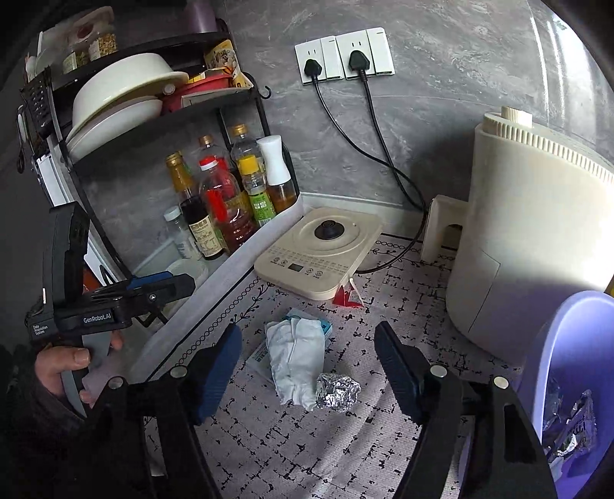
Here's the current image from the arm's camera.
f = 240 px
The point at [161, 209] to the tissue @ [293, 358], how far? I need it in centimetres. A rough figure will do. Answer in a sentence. The tissue @ [293, 358] lies at a distance from the point at [161, 209] of about 47 cm.
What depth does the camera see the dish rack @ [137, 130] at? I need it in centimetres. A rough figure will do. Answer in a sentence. The dish rack @ [137, 130] sits 24 cm from the camera.
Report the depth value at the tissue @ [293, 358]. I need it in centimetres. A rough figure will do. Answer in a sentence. The tissue @ [293, 358] sits 25 cm from the camera.
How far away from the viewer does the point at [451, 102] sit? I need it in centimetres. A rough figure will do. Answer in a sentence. The z-distance from the camera to the point at [451, 102] is 25 cm.
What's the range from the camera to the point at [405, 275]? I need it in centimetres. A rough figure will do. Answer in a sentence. The estimated depth of the point at [405, 275] from the camera is 36 cm.
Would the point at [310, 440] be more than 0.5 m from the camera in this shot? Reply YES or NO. NO
